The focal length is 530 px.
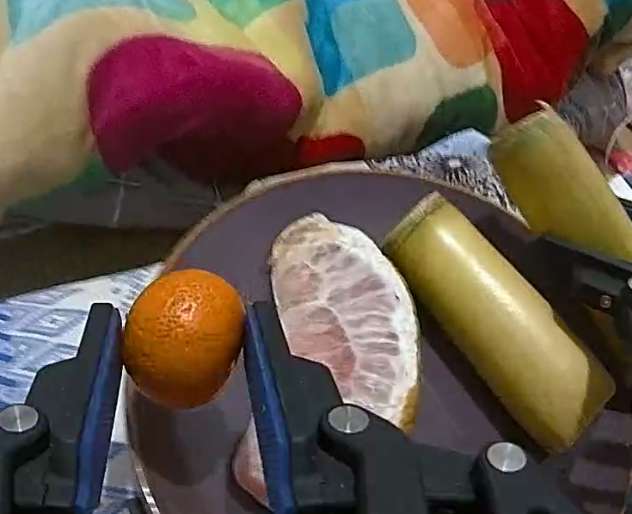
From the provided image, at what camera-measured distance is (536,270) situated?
187 millimetres

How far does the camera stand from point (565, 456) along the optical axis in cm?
18.0

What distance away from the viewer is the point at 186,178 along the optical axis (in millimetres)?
376

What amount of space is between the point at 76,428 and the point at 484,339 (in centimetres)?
14.4

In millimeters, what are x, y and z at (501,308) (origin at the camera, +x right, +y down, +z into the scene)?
(67, 19, 181)

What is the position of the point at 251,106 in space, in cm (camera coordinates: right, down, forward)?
(-4.1, -9.8, 33.6)

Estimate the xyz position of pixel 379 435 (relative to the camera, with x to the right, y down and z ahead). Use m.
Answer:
(0.011, 0.027, 0.078)

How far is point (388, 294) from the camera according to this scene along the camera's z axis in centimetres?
18.3

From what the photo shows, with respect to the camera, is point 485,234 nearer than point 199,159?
Yes

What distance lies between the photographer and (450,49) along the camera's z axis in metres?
0.463

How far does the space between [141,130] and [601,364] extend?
27.4cm

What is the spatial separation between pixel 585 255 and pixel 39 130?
0.290m

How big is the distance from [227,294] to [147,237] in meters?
0.324

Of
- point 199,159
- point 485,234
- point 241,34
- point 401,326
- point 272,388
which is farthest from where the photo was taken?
point 241,34

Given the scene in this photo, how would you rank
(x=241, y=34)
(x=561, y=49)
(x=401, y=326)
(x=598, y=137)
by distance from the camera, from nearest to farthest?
(x=401, y=326), (x=241, y=34), (x=561, y=49), (x=598, y=137)

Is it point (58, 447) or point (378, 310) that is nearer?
point (58, 447)

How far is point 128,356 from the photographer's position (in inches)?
4.28

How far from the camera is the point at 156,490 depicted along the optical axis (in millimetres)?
132

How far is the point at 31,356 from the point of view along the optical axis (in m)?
0.165

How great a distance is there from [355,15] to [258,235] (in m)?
0.329

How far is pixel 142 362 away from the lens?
0.107m

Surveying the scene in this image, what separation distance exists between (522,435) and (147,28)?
0.304 m

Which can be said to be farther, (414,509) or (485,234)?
(485,234)
